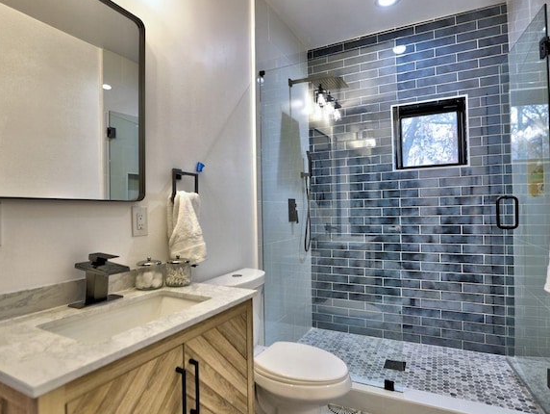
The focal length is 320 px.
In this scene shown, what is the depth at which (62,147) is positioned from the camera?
1161 mm

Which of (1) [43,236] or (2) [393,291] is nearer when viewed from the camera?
(1) [43,236]

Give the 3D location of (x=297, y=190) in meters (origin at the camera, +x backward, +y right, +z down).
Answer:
(-2.73, 0.19, -0.14)

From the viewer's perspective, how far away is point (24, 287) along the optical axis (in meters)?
1.03

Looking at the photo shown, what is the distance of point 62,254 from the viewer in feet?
3.73

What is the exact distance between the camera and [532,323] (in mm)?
2070

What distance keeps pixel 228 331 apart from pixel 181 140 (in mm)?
994

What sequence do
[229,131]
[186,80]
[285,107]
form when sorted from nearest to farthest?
[186,80]
[229,131]
[285,107]

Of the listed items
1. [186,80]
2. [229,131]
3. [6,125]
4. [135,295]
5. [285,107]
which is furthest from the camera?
[285,107]

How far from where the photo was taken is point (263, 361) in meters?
1.63

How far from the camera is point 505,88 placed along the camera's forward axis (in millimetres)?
2549

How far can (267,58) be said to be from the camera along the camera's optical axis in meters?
2.53

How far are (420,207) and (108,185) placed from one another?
8.11ft

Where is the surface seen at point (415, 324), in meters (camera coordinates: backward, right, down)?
(-2.84, 1.23, 1.03)

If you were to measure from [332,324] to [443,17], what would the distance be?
279 centimetres

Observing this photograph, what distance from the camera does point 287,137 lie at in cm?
267

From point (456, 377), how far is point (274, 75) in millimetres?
2552

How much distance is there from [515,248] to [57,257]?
9.48ft

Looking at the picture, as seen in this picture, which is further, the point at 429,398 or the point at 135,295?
the point at 429,398

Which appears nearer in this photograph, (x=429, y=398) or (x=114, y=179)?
(x=114, y=179)

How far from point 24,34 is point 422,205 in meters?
2.80

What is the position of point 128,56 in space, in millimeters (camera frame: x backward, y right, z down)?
(-1388, -635, -651)

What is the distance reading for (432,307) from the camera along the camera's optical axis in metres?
2.79
